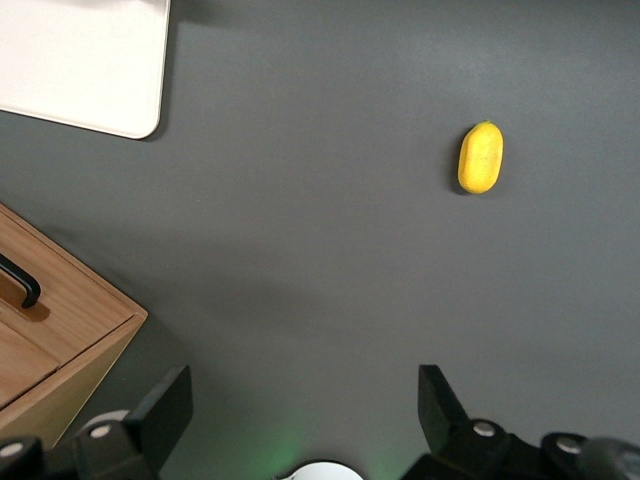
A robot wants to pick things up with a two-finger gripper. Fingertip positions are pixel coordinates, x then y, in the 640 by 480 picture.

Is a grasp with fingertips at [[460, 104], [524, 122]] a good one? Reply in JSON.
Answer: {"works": false, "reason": "misses"}

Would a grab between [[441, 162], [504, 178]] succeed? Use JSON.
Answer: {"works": true}

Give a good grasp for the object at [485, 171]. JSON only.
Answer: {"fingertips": [[450, 156], [503, 159]]}

